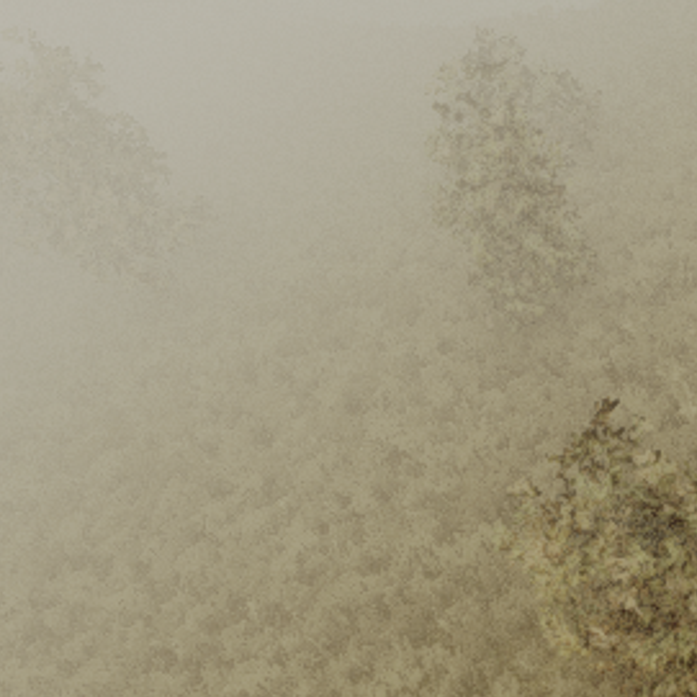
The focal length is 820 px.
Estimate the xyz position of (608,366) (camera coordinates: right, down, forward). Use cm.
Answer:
(368, 24, 1120)

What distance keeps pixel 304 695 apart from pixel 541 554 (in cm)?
427

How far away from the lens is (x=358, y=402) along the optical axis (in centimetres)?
1372

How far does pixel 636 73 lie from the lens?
18.8 meters

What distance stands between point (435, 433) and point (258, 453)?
3.17 m

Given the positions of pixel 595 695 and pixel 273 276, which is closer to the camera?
pixel 595 695

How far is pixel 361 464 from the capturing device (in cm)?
1166

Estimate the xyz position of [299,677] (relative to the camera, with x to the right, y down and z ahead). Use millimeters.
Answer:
(-429, 3422, 9184)

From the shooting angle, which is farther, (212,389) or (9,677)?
(212,389)

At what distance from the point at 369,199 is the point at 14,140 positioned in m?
7.67

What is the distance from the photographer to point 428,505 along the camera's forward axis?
10582 millimetres

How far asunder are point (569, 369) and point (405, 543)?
11.0 ft

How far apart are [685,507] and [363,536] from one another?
18.9 feet

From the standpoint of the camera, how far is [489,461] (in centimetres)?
1023

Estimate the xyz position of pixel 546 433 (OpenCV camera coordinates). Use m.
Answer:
(2.73, 1.13, 11.03)

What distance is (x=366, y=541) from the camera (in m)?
11.1

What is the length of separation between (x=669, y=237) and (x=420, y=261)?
5.42m

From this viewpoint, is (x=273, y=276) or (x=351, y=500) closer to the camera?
(x=351, y=500)

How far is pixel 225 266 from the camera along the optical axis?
20.7 meters

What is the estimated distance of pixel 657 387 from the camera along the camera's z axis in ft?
35.1

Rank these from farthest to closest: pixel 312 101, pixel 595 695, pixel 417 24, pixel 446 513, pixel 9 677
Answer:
pixel 417 24
pixel 312 101
pixel 9 677
pixel 446 513
pixel 595 695

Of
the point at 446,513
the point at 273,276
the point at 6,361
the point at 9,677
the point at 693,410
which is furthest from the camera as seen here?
the point at 6,361

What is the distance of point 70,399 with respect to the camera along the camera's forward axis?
747 inches
